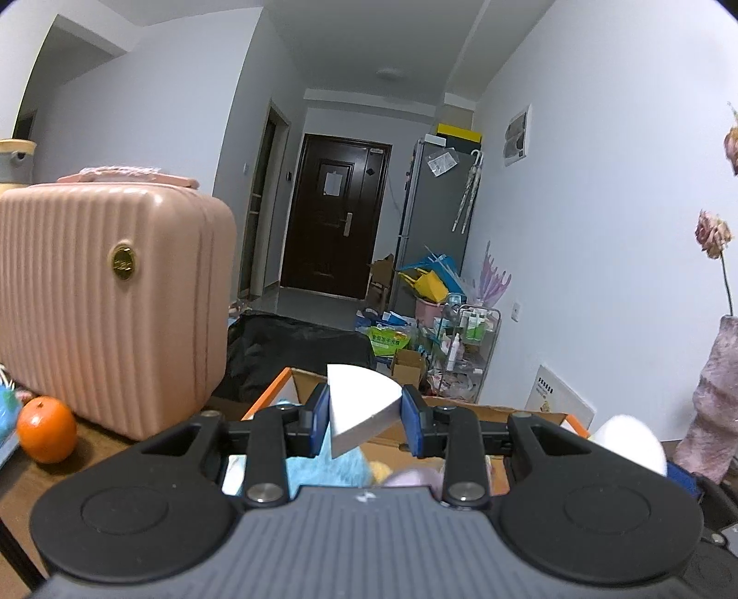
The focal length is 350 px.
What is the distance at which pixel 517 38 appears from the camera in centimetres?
168.4

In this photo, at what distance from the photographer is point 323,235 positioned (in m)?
4.427

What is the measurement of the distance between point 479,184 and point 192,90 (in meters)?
2.414

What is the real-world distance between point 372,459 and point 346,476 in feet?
0.501

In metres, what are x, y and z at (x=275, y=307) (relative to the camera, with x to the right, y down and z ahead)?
(-0.976, -0.004, 3.594)

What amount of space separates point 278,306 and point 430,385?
6.976ft

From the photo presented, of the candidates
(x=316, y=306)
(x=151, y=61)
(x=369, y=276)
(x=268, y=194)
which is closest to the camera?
(x=151, y=61)

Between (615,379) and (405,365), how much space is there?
4.240 feet

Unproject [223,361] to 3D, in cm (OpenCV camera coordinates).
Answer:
(-15.9, 5.9, 35.4)

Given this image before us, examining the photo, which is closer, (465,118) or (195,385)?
(195,385)

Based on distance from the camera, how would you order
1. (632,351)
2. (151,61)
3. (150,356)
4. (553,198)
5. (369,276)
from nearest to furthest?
(150,356), (632,351), (553,198), (151,61), (369,276)

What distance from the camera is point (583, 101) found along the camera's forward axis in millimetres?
1046

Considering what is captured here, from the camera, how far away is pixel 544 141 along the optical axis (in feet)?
4.743

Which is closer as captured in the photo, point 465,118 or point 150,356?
point 150,356

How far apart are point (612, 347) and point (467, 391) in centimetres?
111.8

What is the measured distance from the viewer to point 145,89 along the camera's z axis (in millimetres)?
1979

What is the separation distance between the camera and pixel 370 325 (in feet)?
9.369

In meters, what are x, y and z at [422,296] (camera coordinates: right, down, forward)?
(0.407, -0.081, 2.534)

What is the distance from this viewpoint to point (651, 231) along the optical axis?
70.8cm

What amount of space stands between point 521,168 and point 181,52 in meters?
2.727

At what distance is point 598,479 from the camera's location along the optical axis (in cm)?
5.4

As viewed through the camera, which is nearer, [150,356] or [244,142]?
[150,356]

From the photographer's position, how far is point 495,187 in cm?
218.1
